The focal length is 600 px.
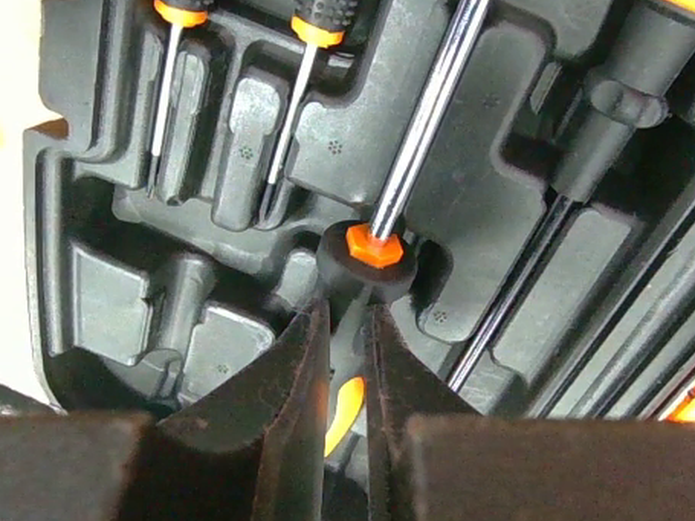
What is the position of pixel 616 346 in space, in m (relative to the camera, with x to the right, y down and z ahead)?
(0.064, 0.020, 0.139)

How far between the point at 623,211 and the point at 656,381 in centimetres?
4.8

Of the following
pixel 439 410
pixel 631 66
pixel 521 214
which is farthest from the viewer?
pixel 521 214

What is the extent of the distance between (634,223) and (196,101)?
0.097 m

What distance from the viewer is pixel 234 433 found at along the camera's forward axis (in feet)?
0.245

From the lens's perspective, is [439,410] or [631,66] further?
[631,66]

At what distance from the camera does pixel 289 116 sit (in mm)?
125

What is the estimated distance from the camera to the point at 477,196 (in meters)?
0.124

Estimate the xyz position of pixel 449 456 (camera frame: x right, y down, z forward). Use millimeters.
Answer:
(6, 11, 33)

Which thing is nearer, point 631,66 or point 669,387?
point 631,66

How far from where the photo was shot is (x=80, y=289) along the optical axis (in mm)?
173

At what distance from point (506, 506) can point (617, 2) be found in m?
0.109

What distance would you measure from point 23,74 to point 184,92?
2.59 inches

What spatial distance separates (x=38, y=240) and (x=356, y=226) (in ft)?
0.290

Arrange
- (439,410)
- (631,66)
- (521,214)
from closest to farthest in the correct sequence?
(439,410) → (631,66) → (521,214)

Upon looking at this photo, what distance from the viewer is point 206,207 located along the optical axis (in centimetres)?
16.5

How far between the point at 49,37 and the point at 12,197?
0.263 ft

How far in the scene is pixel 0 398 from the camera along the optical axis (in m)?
0.248

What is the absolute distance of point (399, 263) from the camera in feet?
0.437

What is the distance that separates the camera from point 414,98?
114 mm

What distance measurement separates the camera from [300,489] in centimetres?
7.1

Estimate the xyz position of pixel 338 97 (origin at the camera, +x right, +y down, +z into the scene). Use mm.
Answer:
(-2, -33, 120)

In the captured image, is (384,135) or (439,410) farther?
(384,135)
